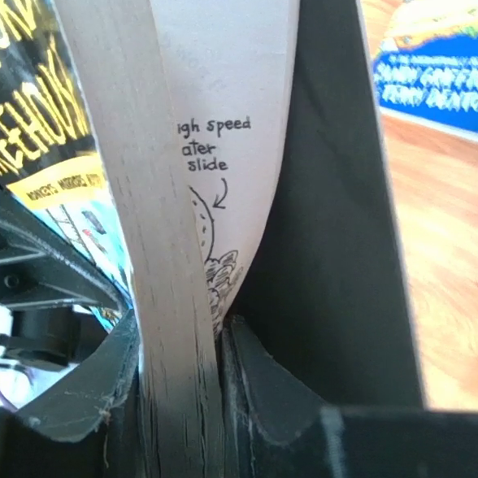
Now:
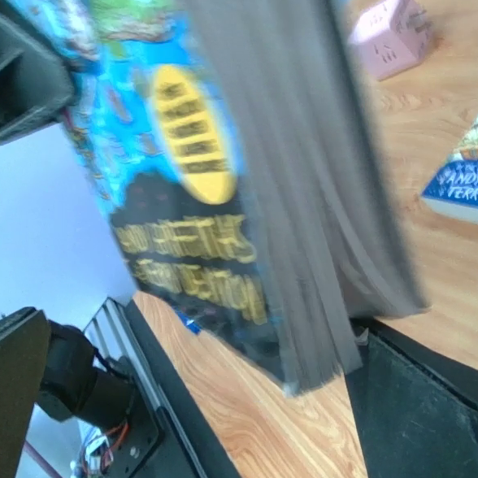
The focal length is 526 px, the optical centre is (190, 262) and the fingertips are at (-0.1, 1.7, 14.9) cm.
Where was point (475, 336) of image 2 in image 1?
[424, 261]
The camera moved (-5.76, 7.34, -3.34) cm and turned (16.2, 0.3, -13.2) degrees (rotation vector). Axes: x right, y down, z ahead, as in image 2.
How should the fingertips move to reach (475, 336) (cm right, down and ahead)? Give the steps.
Same point in image 1: (424, 261)
Lens distortion: small
With the camera's turn undone = (424, 261) rotated by (-16.2, -0.3, 13.2) degrees = (410, 470)
Parallax in y = 470 - 336 = 134 px
Pixels from centre = 470 - 262 = 208 px
Depth = (focal length · move down - pixels from centre · move ahead) / parallax = (526 · 7.34 - 208 · (-3.34)) / 134 = (3860.84 - (-694.72)) / 134 = 4555.56 / 134 = 34.0 cm
Right of the camera ≈ 18.6 cm
Down from the camera ≈ 4.8 cm
From the fingertips = (right, down, depth) - fingertips = (18.6, 4.8, 34.0) - (-0.1, 1.7, 14.9) = (18.7, 3.1, 19.1) cm
Between the fingers? no
